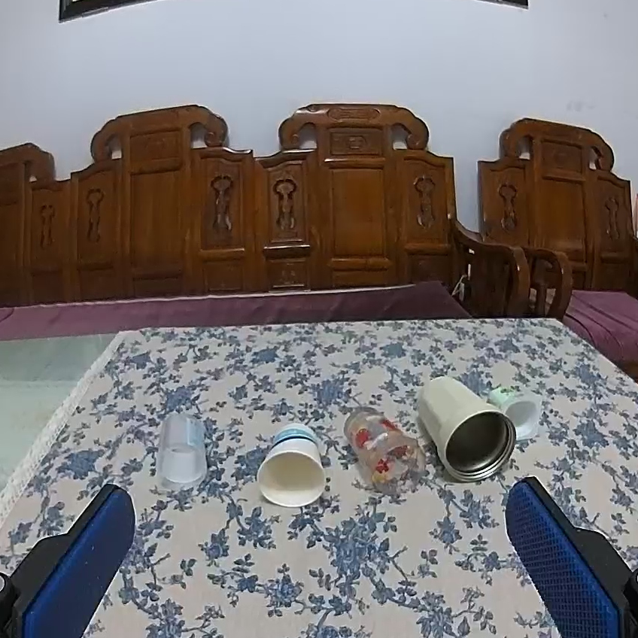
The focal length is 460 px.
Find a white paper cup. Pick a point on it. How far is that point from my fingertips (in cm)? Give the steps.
Where the fingertips would meet: at (321, 475), depth ≈ 13.1 cm
White paper cup: at (291, 476), depth ≈ 47.2 cm
Ahead = object depth - fingertip depth = 47.2 - 13.1 = 34.1 cm
Right of the fingertips ≈ -3.2 cm
Down from the fingertips ≈ 9.2 cm
Distance = sqrt(ahead^2 + right^2 + down^2) = sqrt(34.1^2 + (-3.2)^2 + 9.2^2) = 35.5 cm
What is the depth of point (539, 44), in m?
1.363
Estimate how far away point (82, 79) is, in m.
1.367
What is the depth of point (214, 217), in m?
1.537
